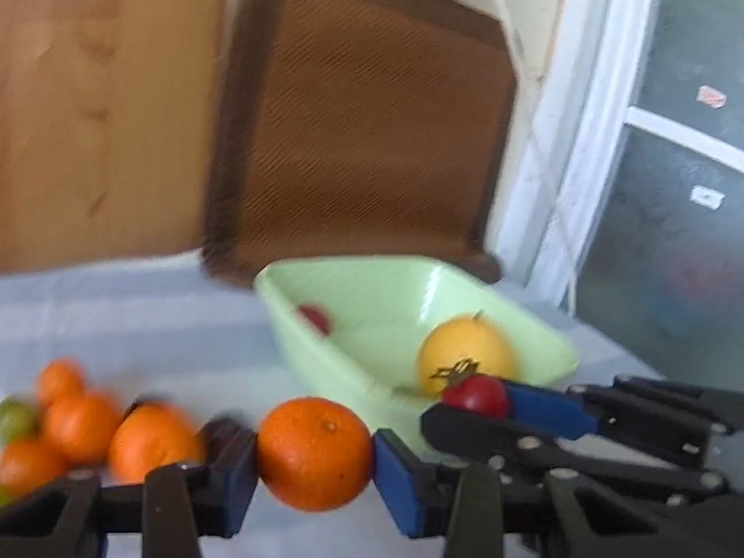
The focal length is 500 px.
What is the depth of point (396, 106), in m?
0.47
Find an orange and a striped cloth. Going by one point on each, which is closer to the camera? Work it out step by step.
Orange: at (315, 449), depth ≈ 13.6 cm
Striped cloth: at (137, 338), depth ≈ 32.7 cm
Depths: 13.6 < 32.7
Closer to the camera: orange
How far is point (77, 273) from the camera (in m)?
0.41
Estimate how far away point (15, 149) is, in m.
0.34
